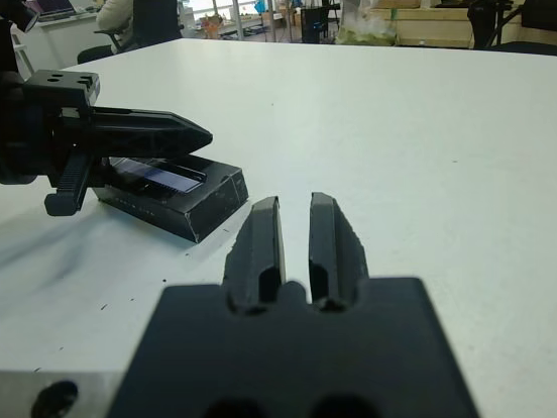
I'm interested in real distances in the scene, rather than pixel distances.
How much is the distance from pixel (263,184) to pixel (553,367)? No need to be exact.
=> My estimate is 20 cm.
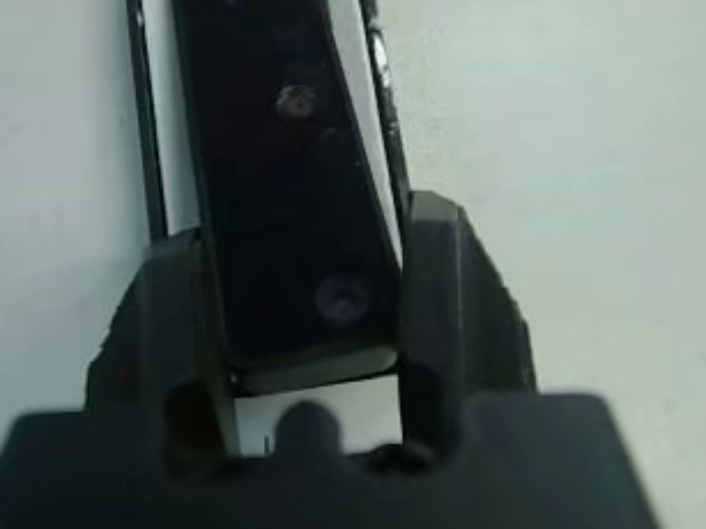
How much is the distance from pixel (502,171) to pixel (60,162)? No need to be exact.
=> My estimate is 10 cm.
